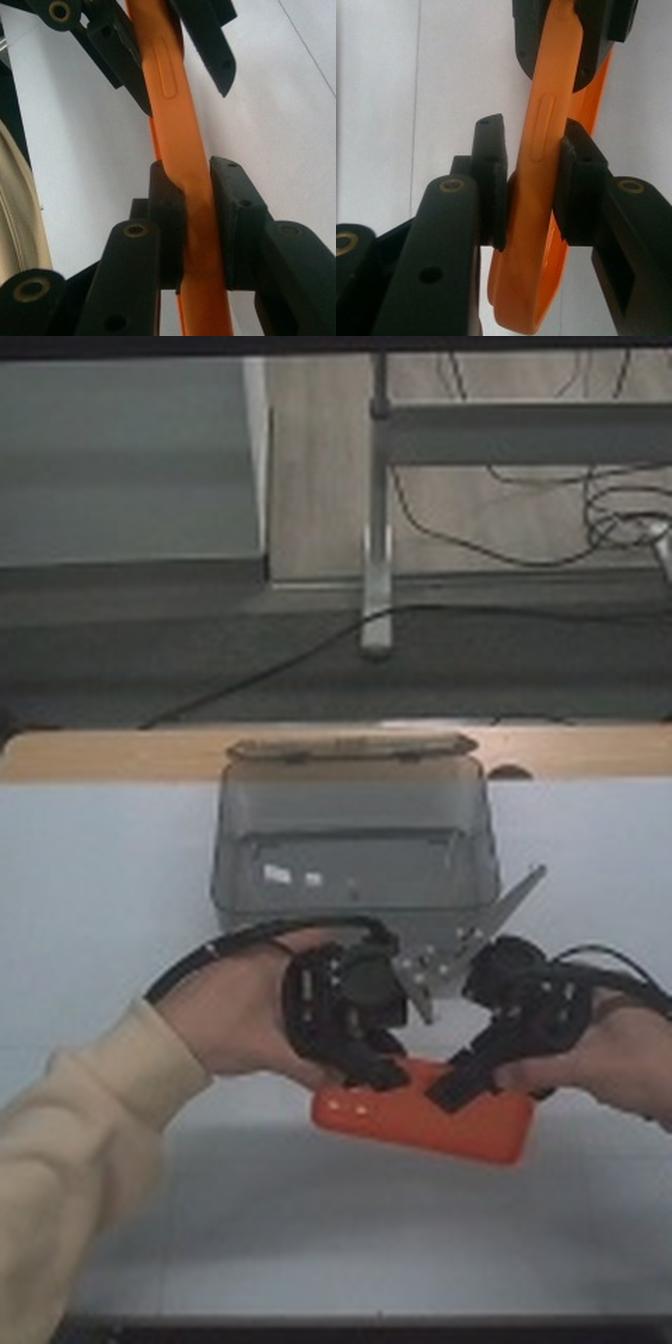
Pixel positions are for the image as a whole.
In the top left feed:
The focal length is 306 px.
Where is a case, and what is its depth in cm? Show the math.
Pixel: (184, 140)
Edge pixels: (163, 170), (208, 163)
Apparent size = sqrt((208 - 163)^2 + (170 - 163)^2) = 46 px
Actual size: about 1.2 cm
Depth = focal length * actual size / apparent size = 306 * 1.2 / 46 = 8.0 cm
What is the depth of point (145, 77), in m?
0.087
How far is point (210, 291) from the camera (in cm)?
7.4
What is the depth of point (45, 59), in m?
0.241
